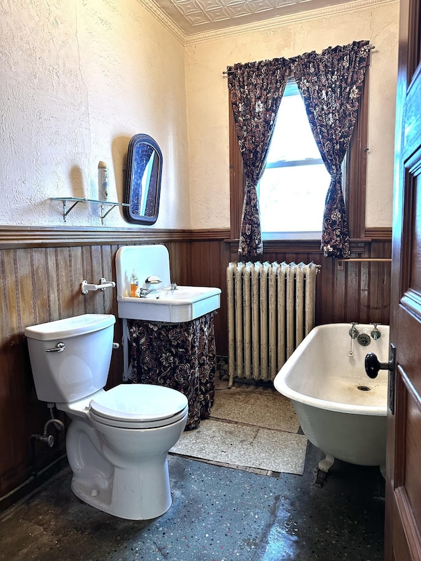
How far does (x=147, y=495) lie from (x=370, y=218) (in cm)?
231

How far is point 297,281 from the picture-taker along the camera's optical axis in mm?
2777

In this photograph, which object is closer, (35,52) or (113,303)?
(35,52)

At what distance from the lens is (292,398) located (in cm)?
158

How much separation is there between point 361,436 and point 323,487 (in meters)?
0.43

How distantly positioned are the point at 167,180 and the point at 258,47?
1.24 m

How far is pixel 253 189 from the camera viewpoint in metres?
2.96

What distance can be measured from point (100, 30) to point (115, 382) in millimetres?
2099

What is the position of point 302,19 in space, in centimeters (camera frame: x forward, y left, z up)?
(281, -68, 193)

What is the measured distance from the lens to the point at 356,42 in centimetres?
265

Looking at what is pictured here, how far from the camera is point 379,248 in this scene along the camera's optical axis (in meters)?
2.78

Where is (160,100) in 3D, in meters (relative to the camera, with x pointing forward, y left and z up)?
(2.86, 0.37, 1.35)

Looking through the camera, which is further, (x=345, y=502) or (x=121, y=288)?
(x=121, y=288)

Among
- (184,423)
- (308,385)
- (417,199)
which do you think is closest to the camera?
(417,199)

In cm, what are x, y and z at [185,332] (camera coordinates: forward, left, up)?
(225, 15, -31)

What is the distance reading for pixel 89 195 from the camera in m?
2.17

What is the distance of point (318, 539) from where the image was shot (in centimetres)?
148

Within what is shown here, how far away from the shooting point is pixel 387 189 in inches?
107

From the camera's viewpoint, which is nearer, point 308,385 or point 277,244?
point 308,385

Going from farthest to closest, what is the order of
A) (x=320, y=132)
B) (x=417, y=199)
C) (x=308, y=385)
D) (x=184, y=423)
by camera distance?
(x=320, y=132) → (x=308, y=385) → (x=184, y=423) → (x=417, y=199)

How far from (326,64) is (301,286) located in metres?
1.59

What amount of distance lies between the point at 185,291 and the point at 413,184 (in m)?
2.07

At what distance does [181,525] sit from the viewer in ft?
5.16
